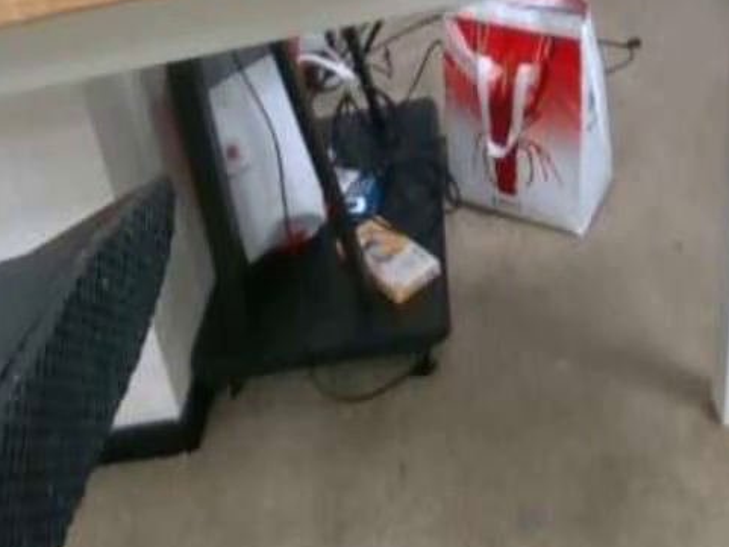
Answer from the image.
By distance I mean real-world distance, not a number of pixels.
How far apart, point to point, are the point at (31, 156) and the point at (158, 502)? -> Around 42.6 cm.
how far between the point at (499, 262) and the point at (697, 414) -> Around 40.5 cm.
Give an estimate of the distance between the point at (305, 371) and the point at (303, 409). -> Around 6.7 cm.
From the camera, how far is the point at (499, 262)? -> Around 131.0 cm.
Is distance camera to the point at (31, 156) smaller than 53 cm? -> No.
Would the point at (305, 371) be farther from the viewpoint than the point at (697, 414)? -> Yes.
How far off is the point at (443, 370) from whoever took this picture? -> Around 118.0 cm.
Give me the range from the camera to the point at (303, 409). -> Around 120.0 cm.
